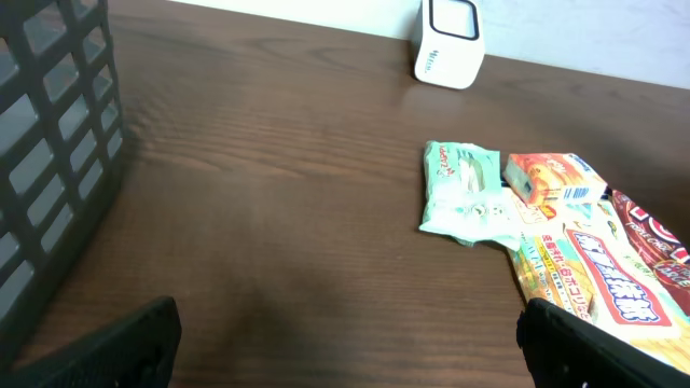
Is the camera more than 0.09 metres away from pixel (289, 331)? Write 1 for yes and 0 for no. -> 1
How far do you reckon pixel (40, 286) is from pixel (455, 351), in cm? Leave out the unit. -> 24.7
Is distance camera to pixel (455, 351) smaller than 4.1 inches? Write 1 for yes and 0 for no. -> 0
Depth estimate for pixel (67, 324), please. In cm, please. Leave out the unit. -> 19.7
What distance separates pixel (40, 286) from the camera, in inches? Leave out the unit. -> 7.2
